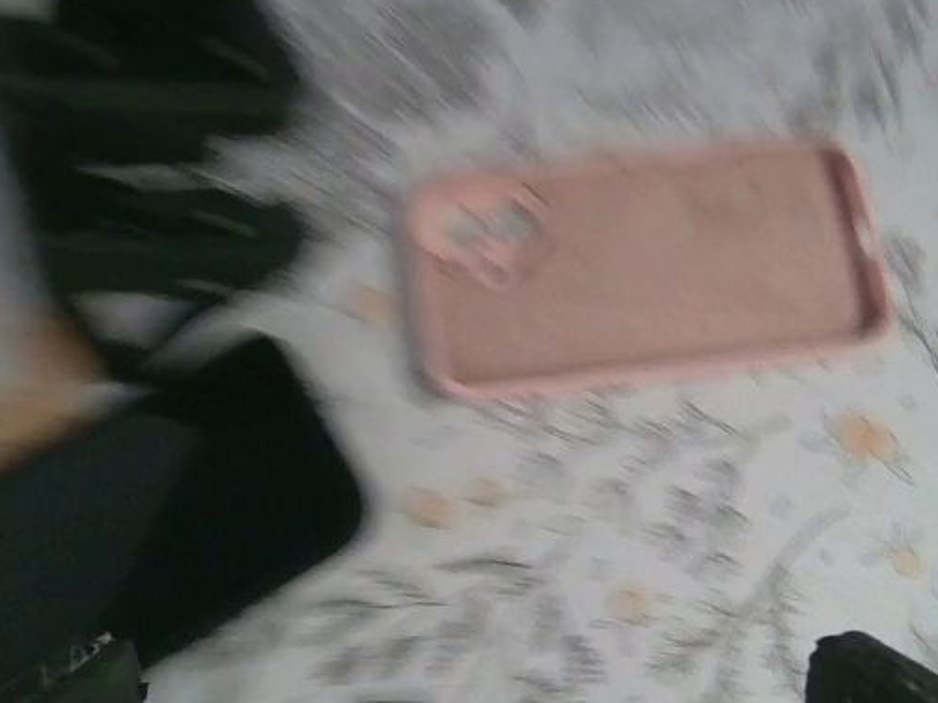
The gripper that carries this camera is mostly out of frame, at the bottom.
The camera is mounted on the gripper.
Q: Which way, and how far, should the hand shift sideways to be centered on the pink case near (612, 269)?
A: Right 1.9 inches.
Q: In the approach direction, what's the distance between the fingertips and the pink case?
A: Approx. 7.5 inches.
